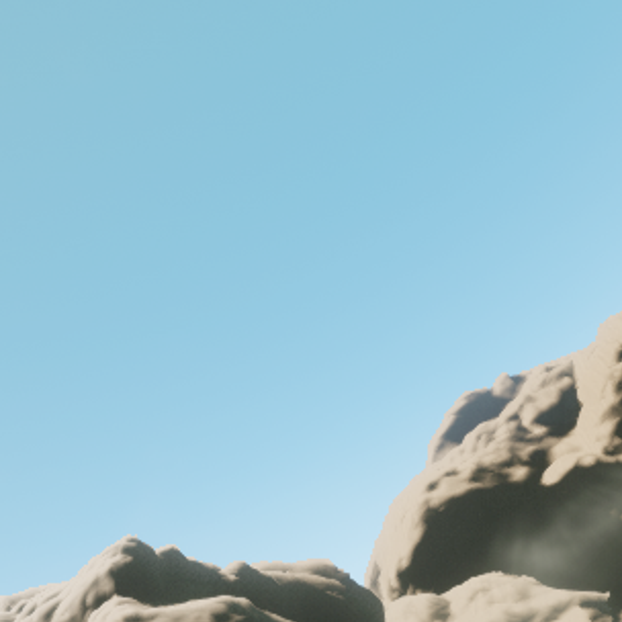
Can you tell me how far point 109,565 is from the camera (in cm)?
5001

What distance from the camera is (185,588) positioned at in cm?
5167

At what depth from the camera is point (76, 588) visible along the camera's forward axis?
164 feet

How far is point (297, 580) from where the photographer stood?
6475 centimetres

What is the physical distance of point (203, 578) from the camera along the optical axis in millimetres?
60174

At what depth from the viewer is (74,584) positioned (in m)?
52.3

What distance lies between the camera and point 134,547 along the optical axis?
179ft
